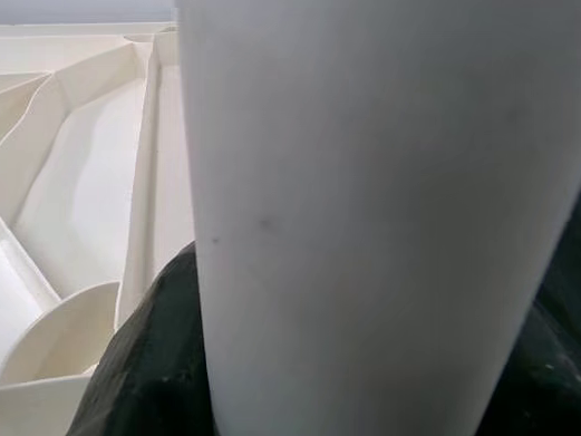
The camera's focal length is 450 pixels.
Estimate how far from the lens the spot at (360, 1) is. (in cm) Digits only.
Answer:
4.4
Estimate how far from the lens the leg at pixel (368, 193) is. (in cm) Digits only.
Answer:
5.2
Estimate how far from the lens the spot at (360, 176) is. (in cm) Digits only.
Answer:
5.2
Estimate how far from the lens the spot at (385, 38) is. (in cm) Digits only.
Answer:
4.5
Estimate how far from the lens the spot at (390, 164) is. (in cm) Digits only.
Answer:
5.1
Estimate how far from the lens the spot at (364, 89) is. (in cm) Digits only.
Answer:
4.7
